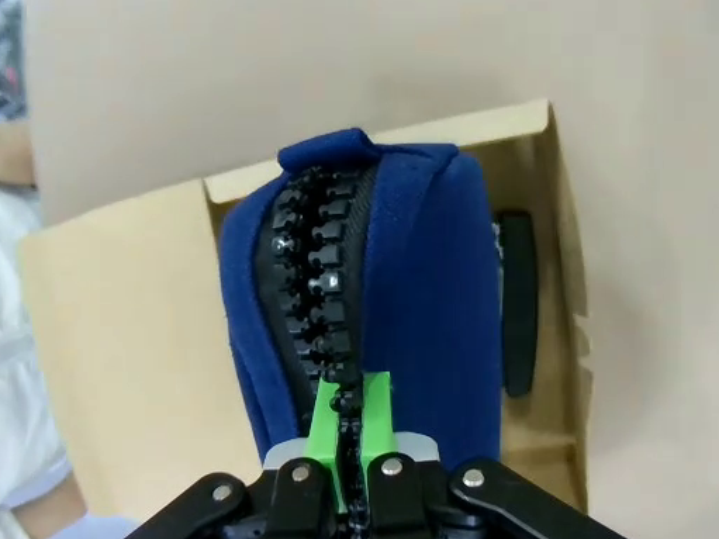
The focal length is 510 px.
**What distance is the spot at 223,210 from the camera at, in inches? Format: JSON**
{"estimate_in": 10.7}

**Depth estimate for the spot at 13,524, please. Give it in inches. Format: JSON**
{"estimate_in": 15.4}

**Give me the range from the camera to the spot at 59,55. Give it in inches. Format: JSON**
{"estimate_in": 14.5}

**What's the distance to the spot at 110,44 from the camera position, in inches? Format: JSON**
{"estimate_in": 13.9}

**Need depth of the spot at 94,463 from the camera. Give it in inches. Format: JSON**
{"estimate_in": 13.3}

